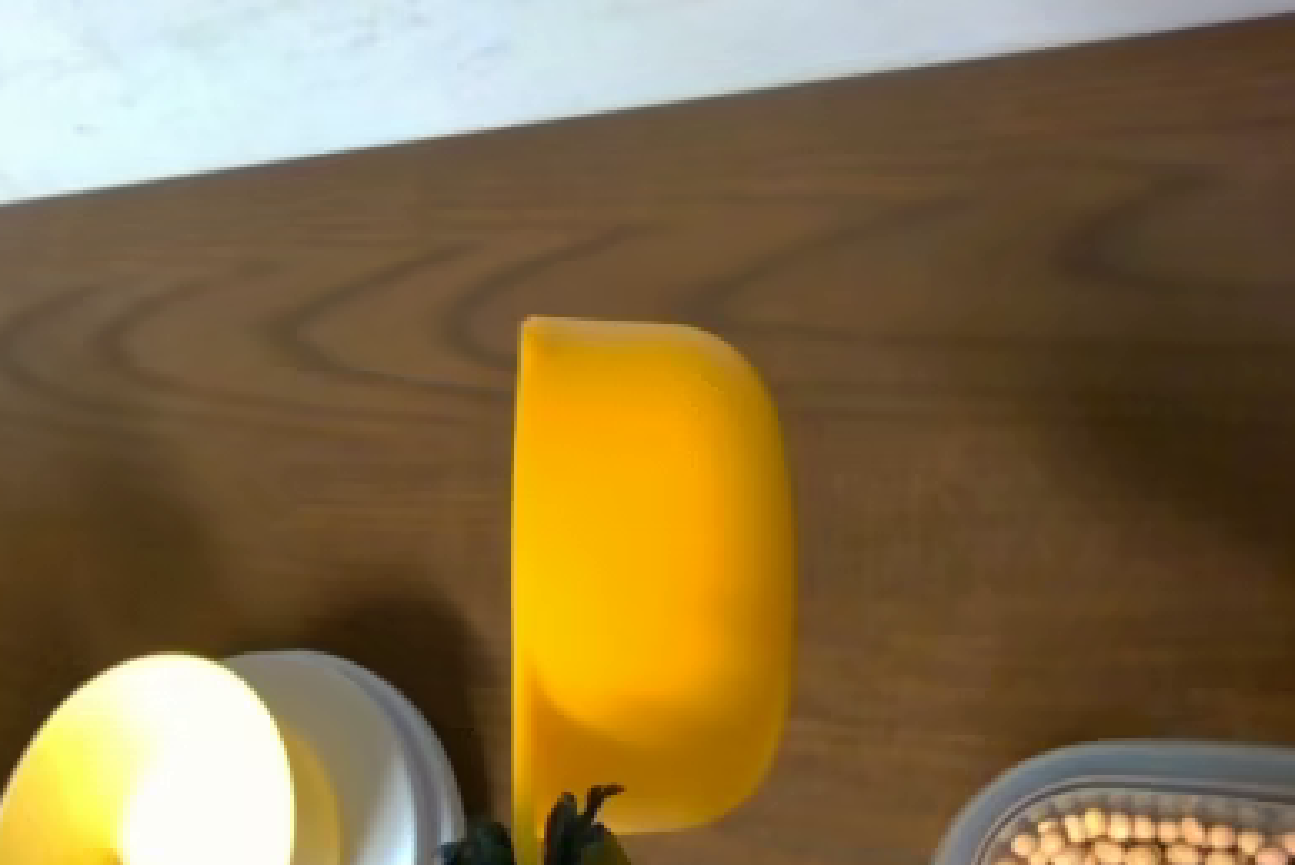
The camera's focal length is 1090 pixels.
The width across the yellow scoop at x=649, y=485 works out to three centimetres.
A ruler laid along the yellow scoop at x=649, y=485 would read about five centimetres.
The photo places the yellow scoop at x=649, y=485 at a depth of eleven centimetres.
